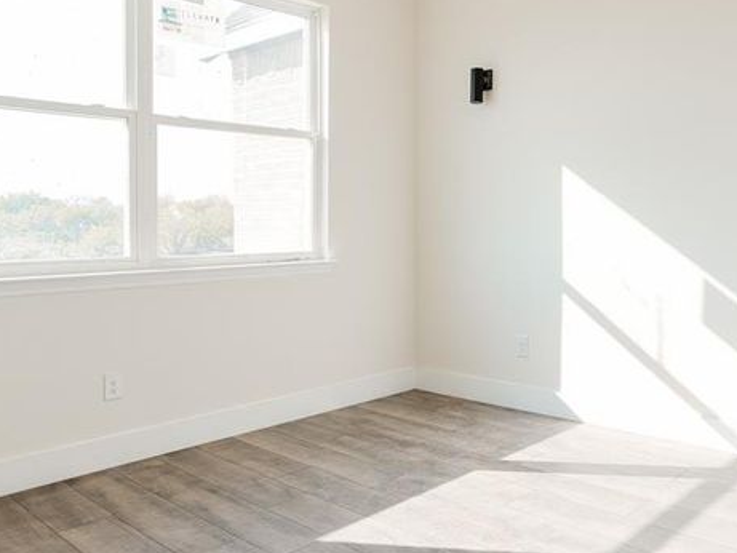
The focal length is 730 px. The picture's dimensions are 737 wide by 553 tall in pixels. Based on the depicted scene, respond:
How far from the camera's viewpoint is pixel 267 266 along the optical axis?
4.09m

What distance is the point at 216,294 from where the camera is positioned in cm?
389

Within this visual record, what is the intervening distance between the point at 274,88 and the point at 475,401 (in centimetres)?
223

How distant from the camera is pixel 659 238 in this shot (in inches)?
141

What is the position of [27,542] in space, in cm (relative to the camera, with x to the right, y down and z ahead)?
(-119, 94, 270)

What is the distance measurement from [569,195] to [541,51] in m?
0.85

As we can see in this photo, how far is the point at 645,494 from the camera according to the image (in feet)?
9.44

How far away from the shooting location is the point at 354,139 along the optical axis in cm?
451

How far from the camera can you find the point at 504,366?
173 inches

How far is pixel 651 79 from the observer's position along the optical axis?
141 inches

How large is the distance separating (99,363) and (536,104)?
267cm

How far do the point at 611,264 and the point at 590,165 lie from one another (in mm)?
557

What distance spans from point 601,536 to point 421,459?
1097 millimetres

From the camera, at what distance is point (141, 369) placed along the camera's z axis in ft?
11.9

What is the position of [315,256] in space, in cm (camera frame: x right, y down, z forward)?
(-30, -12, 443)

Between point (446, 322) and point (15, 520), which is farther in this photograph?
point (446, 322)

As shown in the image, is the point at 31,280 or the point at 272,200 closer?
the point at 31,280

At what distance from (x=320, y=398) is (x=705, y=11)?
294cm

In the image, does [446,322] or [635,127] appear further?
[446,322]

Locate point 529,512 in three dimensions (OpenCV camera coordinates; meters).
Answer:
(0.63, 0.92, 2.76)

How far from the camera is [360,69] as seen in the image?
453cm

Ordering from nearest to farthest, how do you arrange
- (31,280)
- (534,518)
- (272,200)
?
(534,518), (31,280), (272,200)

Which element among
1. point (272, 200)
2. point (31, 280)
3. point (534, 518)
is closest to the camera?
point (534, 518)
